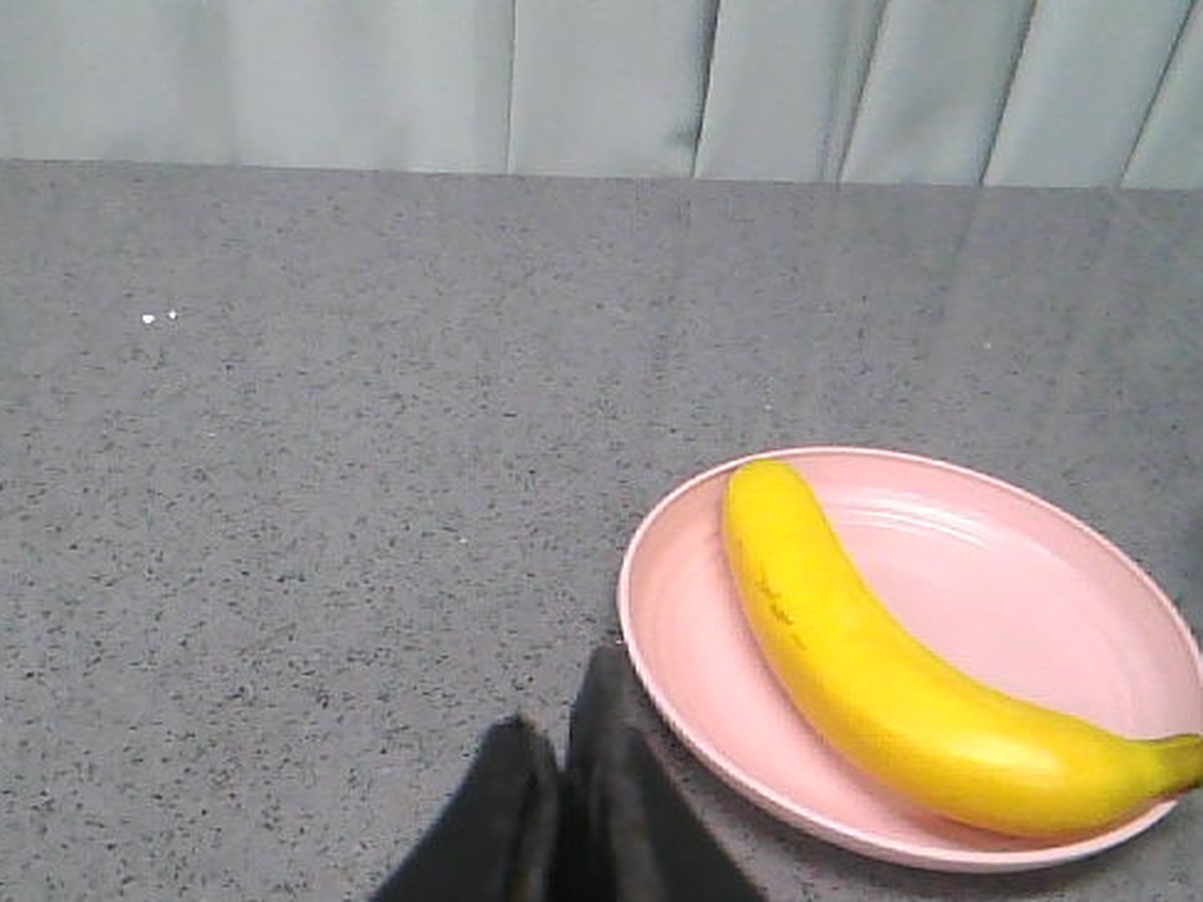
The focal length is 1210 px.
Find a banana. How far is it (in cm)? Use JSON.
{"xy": [997, 762], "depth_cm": 34.4}
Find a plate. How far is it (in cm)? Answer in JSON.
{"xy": [984, 568], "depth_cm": 46.2}
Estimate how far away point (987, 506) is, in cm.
47.0
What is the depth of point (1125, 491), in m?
0.52
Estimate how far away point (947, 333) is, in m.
0.62
